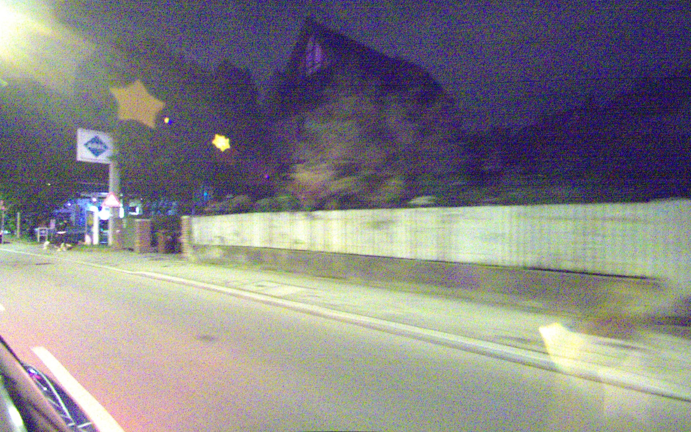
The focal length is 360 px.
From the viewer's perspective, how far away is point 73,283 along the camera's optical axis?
29.4 ft

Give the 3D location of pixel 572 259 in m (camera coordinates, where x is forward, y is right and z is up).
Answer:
(5.14, 3.32, -0.62)

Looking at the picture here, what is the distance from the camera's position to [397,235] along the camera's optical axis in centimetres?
714

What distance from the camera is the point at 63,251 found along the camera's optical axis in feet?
64.4

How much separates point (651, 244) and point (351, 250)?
5.24m

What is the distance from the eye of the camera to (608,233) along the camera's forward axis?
4.98 m

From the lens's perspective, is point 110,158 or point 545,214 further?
point 110,158

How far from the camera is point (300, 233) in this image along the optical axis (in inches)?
354

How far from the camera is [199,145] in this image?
19.2 metres

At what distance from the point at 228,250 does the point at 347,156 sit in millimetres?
4857

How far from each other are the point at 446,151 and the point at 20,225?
129 feet

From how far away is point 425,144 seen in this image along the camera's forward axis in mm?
8089

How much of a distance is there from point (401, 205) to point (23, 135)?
129 ft

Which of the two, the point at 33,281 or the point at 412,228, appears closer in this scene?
the point at 412,228

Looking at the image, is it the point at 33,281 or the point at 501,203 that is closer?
the point at 501,203

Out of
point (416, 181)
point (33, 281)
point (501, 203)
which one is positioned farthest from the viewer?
point (33, 281)

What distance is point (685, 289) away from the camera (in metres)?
4.38

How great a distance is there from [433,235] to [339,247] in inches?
90.6

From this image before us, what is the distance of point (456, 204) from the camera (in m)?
7.04

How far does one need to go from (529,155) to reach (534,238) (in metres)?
24.9

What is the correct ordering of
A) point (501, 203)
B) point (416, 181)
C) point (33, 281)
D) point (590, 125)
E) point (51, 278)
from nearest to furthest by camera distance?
point (501, 203)
point (416, 181)
point (33, 281)
point (51, 278)
point (590, 125)

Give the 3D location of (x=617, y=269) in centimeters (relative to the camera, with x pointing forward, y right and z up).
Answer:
(496, 383, -74)

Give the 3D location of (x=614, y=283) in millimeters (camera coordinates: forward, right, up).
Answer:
(4717, 3605, -871)
